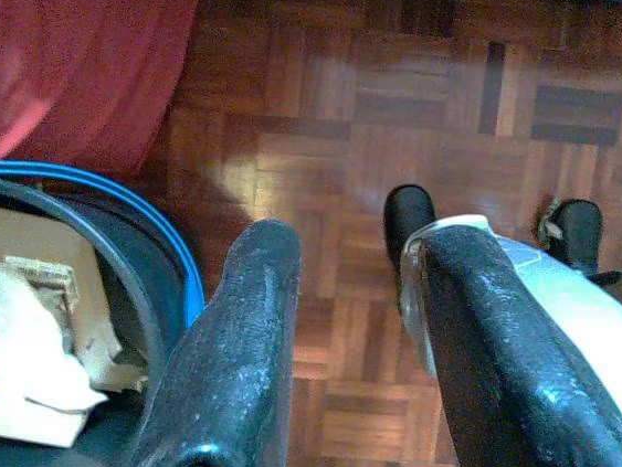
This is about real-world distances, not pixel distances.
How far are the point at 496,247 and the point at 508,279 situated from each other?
0.014 metres

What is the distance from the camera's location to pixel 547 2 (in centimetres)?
59.2

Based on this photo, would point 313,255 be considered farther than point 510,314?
Yes

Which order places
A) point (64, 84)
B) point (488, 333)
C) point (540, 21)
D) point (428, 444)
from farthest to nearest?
point (428, 444)
point (540, 21)
point (64, 84)
point (488, 333)

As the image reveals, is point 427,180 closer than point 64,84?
No

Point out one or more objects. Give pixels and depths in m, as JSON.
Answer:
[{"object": "blue-rimmed bin", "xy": [104, 244], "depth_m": 0.416}]

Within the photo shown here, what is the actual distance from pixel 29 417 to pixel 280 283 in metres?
0.532

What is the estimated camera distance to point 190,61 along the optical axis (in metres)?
0.617

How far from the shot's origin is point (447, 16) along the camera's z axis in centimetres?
59.8

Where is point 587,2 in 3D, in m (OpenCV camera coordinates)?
(0.384, -0.322, 0.591)

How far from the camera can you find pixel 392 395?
26.97 inches

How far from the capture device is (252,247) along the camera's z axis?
84 mm

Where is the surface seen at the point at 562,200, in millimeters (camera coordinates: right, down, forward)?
(367, -48, 631)

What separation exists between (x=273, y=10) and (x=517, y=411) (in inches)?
25.40

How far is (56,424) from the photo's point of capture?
48.5 cm

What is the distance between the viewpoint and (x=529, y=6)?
0.593m

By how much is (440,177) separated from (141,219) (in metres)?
0.404

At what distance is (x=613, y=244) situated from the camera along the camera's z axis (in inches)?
25.08
